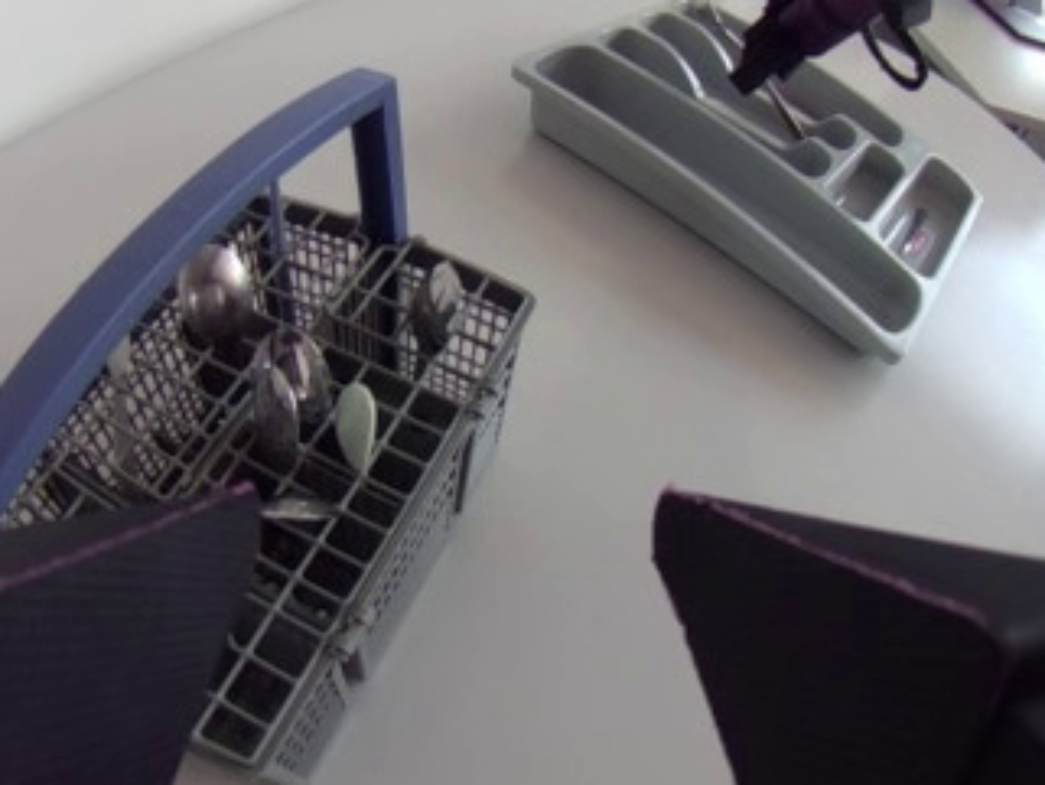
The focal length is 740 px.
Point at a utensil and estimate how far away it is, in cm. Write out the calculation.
Location: (216, 291)
Edges: (177, 306), (252, 281)
Apparent size = sqrt((252 - 177)**2 + (306 - 281)**2) = 79 px
Actual size ~ 3.0 cm
Distance = focal length * actual size / apparent size = 740 * 3.0 / 79 = 28.1 cm
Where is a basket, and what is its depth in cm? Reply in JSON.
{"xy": [115, 415], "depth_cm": 25.6}
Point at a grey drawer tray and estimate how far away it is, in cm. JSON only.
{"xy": [838, 213], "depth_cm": 48.7}
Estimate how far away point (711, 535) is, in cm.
9.7
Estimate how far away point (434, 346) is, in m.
0.285
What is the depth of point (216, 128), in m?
0.570
